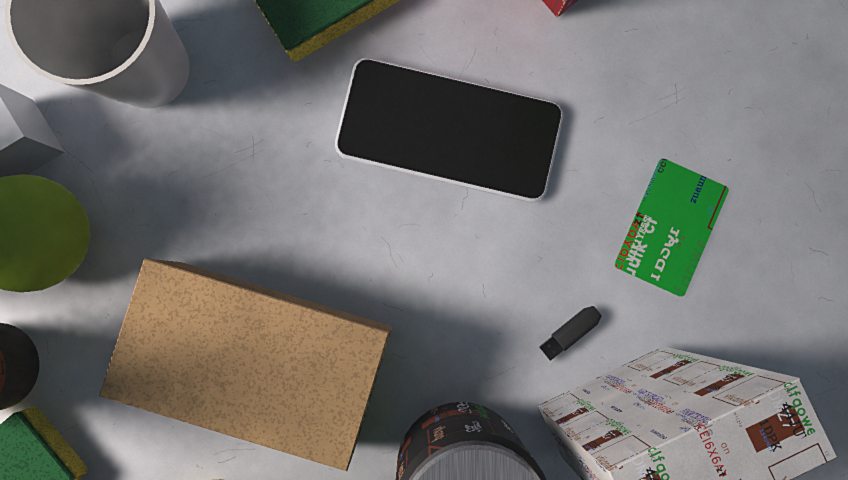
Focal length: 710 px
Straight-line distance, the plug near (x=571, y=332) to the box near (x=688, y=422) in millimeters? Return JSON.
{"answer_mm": 161}
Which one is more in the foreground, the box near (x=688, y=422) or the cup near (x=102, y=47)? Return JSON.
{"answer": "box"}
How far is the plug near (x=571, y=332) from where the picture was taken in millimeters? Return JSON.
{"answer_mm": 490}
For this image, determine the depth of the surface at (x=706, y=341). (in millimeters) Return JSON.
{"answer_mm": 501}
